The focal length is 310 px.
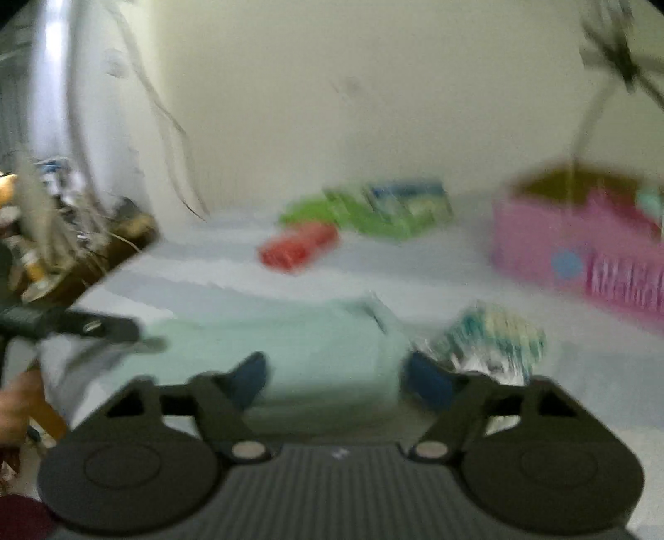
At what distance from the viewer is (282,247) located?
1.200ft

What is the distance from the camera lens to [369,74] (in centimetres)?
43.6

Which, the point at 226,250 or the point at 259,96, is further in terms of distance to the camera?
the point at 259,96

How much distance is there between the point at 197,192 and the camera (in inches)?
30.59

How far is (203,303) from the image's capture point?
0.335 metres

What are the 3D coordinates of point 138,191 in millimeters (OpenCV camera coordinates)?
(-550, -265, 684)

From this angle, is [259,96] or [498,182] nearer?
[498,182]

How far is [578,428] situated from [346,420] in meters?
0.124

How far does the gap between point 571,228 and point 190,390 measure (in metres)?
0.259

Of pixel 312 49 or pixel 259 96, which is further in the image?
pixel 259 96

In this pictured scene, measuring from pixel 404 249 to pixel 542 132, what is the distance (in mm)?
315

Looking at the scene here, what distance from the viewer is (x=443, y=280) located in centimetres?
28.3

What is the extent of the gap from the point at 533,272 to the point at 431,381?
0.653 feet

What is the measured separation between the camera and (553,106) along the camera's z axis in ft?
1.078

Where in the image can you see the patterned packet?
[490, 337]

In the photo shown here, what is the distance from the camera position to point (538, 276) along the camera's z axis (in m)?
0.233

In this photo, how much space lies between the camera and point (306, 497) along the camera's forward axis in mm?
43

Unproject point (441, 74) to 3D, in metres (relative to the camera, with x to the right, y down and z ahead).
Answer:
(0.163, -0.342, 0.388)
